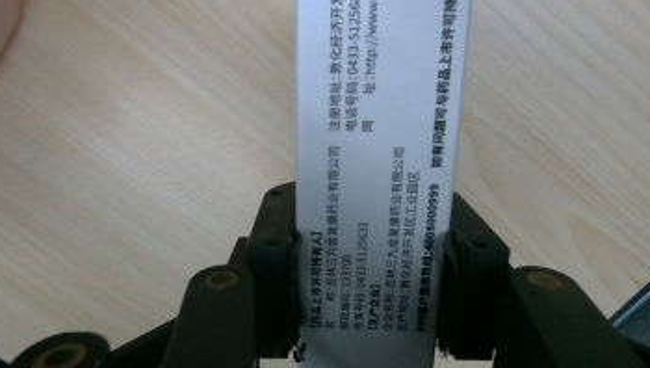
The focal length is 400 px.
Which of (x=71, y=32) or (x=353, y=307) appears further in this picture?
(x=71, y=32)

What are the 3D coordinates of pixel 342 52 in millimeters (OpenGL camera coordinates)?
(3, 23, -72)

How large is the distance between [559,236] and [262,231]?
0.19 meters

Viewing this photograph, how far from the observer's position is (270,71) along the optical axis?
187mm

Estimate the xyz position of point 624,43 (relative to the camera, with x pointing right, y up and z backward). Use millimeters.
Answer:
(139, 65, -187)

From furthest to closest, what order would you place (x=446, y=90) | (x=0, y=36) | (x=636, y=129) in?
1. (x=636, y=129)
2. (x=0, y=36)
3. (x=446, y=90)

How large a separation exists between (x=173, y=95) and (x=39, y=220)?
3.82 inches

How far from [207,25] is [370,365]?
15.8 cm

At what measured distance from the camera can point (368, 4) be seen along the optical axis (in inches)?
2.75

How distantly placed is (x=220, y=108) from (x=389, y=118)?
133mm

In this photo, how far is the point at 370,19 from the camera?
7.1cm

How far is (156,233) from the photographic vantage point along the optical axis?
206 millimetres

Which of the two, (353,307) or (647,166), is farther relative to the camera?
(647,166)

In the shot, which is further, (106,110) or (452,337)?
(106,110)

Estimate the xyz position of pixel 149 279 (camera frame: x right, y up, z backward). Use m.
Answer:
(-0.094, -0.051, -0.213)

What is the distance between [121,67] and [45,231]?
0.10 meters

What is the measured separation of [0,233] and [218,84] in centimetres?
13.9

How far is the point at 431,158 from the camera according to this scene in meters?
0.08

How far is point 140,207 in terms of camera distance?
0.20 m

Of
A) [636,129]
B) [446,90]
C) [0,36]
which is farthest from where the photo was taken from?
[636,129]

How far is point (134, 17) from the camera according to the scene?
180mm

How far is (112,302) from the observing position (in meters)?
0.22

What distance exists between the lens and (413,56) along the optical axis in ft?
0.24
